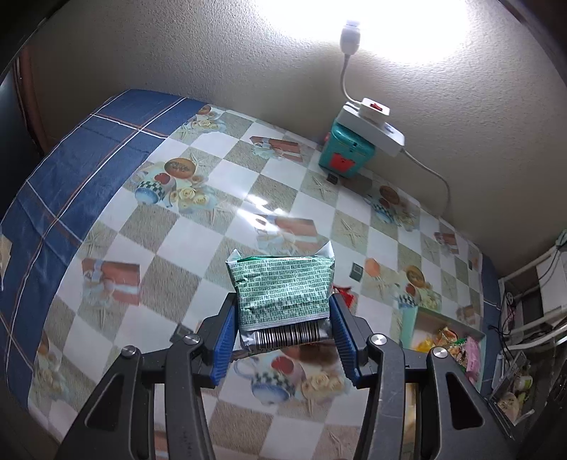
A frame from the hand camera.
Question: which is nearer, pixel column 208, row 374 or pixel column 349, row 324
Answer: Pixel column 208, row 374

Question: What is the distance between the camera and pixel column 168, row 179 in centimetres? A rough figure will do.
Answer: 28 cm

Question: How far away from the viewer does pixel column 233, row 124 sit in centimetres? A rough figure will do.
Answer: 36 cm

